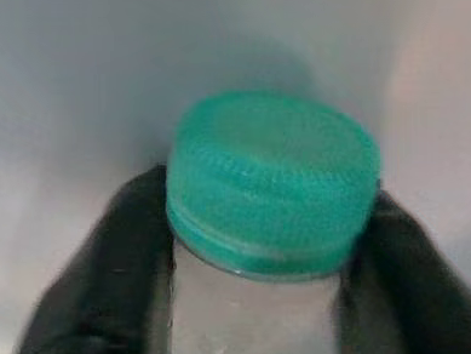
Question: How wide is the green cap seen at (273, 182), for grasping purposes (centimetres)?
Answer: approx. 3.2cm

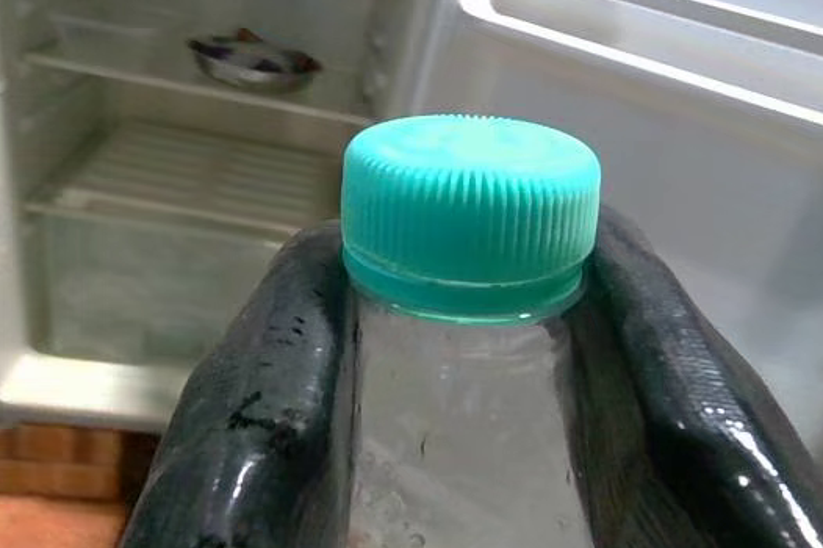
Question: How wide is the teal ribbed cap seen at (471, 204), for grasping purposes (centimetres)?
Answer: approx. 3.0cm

